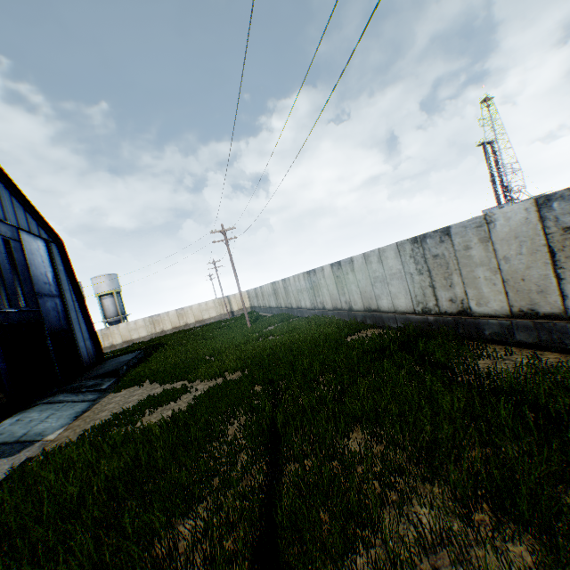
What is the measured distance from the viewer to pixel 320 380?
893 cm

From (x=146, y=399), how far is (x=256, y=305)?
31.3m

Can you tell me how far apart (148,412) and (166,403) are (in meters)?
0.67

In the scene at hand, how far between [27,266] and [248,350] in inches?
594

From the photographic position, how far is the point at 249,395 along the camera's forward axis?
9.27 m

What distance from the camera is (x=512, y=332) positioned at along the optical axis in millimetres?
7859

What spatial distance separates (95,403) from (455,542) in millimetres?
16048

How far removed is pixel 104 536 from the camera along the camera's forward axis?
4.55 metres

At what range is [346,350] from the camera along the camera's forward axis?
34.6ft

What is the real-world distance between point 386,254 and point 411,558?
10376 mm

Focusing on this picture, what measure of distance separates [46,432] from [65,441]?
192cm

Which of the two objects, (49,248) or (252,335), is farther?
(49,248)

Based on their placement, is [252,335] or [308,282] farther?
[308,282]

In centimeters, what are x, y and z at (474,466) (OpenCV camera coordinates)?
(266, 254, 400)

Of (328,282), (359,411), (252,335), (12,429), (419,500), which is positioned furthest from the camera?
(252,335)

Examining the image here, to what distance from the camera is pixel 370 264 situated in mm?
13367

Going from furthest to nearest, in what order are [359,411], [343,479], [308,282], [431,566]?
[308,282], [359,411], [343,479], [431,566]

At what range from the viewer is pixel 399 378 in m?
7.14

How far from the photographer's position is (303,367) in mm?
10641

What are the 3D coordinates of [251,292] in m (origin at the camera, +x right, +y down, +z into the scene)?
(-5.27, 1.19, 44.94)

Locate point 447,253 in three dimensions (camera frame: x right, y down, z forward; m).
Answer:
(5.26, -1.02, 9.22)

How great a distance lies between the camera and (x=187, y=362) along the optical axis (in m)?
17.1

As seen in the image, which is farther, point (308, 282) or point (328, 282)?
point (308, 282)
